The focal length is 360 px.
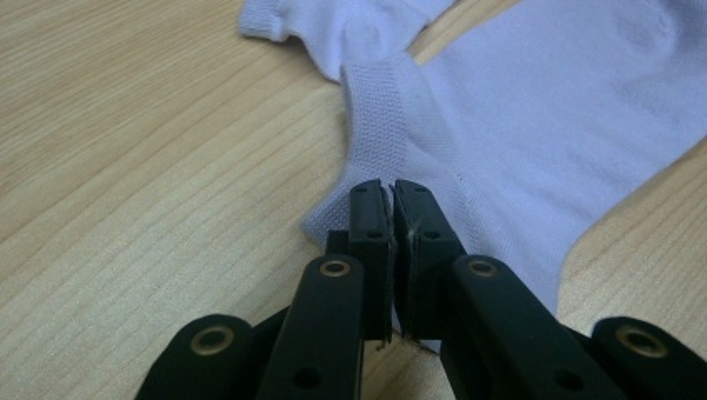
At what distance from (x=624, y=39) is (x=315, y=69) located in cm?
12.7

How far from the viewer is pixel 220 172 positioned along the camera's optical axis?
119 millimetres

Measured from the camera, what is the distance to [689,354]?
5.3cm

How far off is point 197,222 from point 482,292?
0.087 m

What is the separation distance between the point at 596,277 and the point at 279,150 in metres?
0.109

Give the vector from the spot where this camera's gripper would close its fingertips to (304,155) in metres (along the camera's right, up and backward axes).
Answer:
(-0.027, 0.021, -0.010)

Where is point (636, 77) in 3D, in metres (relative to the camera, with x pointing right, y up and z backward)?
(0.111, 0.048, -0.140)

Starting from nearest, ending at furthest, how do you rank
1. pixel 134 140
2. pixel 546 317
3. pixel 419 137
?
1. pixel 546 317
2. pixel 419 137
3. pixel 134 140

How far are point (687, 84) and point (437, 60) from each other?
0.096 meters

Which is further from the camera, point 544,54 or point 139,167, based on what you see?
point 544,54

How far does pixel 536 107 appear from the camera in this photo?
12.5 cm

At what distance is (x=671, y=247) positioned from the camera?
0.115 metres

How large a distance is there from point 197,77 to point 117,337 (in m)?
0.091

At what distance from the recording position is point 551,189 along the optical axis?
0.110m

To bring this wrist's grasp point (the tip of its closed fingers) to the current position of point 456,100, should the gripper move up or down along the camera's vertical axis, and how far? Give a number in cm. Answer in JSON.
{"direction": "up", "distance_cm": 4.0}

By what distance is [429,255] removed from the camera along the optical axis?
73 mm

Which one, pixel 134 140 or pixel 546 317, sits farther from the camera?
pixel 134 140

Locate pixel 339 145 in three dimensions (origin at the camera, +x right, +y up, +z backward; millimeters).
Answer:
(-4, 18, -124)

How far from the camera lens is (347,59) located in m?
0.136

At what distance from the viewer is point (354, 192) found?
0.291ft

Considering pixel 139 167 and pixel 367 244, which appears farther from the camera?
pixel 139 167

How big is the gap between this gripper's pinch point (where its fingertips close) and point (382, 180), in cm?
1.8

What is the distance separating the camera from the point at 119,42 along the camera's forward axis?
0.459 feet

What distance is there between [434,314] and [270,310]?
49 millimetres

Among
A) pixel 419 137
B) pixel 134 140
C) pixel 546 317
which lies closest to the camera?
pixel 546 317

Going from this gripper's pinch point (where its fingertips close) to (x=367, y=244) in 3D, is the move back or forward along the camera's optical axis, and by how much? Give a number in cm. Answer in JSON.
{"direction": "back", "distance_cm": 4.0}

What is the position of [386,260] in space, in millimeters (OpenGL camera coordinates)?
(7, -12, -73)
